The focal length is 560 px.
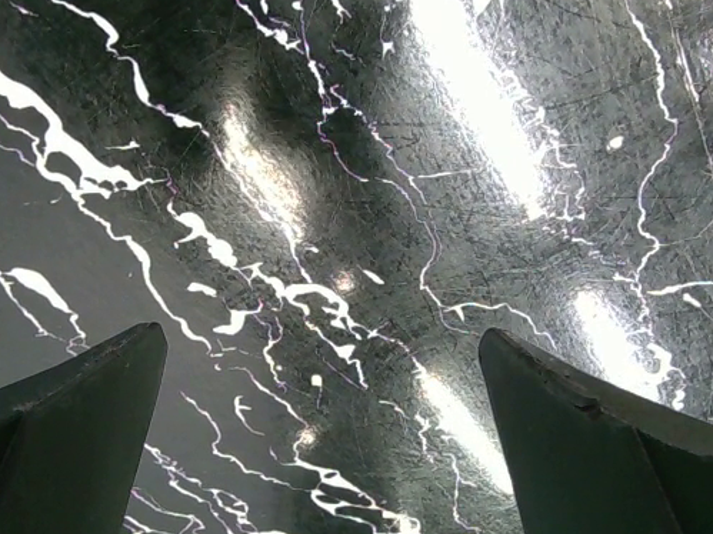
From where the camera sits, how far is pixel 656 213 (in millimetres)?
223

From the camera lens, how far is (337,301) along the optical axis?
0.761 feet

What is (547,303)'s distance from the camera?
24.2 centimetres

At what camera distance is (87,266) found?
0.21 m

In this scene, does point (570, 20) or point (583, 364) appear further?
point (583, 364)

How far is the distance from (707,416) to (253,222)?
9.77 inches

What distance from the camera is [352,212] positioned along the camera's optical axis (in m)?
0.21

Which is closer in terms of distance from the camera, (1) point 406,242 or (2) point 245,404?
(1) point 406,242

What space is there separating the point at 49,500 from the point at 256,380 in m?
0.16

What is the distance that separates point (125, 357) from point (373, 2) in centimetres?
12.9

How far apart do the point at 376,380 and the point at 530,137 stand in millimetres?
124

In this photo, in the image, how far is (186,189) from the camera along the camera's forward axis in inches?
7.89

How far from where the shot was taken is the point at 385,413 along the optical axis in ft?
0.88

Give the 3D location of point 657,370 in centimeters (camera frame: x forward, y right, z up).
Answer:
(26.8, 14.2, -4.9)

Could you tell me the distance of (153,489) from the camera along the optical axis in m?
0.28

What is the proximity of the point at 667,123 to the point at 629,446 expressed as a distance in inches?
6.41

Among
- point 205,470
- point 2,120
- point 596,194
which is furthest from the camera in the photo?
point 205,470

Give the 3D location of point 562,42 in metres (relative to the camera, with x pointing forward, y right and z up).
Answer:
(0.186, 0.068, 0.074)

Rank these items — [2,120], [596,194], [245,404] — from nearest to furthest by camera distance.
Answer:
[2,120]
[596,194]
[245,404]

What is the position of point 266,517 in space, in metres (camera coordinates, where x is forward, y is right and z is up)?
(0.302, -0.050, -0.137)

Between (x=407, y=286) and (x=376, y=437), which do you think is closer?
(x=407, y=286)

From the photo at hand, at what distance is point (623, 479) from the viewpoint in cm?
8.2
